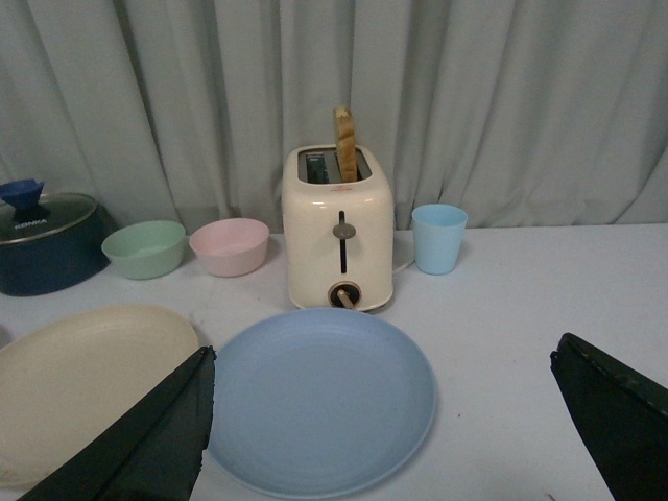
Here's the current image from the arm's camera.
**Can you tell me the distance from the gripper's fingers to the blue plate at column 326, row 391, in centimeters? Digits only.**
33.4

